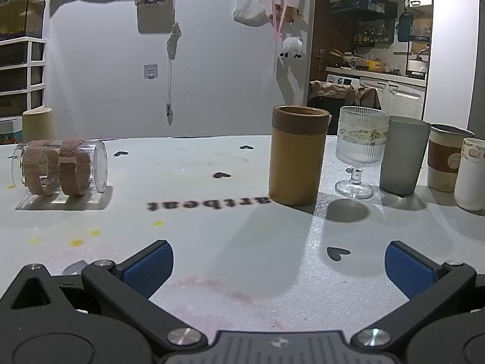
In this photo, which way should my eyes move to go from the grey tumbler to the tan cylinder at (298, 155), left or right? Left.
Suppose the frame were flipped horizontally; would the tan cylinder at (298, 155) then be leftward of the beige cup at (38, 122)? Yes.
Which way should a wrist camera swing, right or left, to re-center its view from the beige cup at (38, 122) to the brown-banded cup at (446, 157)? Right.
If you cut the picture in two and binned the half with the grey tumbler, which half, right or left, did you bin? Right.
